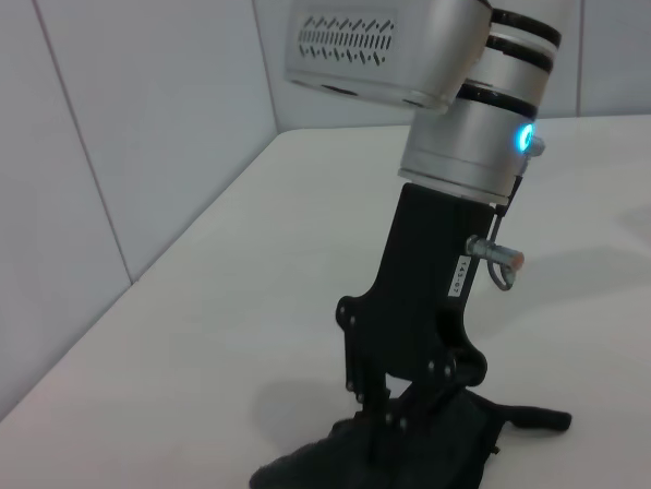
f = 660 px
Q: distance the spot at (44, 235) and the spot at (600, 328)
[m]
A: The distance is about 0.413 metres.
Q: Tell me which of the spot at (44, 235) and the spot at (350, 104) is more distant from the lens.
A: The spot at (350, 104) is farther.
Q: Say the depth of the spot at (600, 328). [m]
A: 0.474 metres or so.
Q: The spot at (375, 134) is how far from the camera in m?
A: The camera is 0.860 metres from the spot at (375, 134).
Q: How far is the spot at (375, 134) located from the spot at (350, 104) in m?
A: Just about 0.052 metres.
